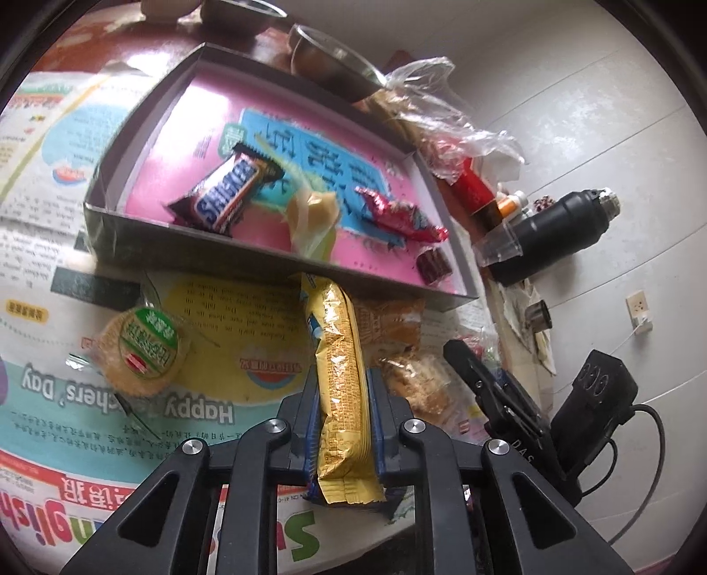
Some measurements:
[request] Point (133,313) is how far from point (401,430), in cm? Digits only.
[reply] 10.4
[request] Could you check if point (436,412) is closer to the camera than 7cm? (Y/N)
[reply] N
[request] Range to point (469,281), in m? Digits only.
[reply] 0.261
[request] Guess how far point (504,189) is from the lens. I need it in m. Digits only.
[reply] 0.621
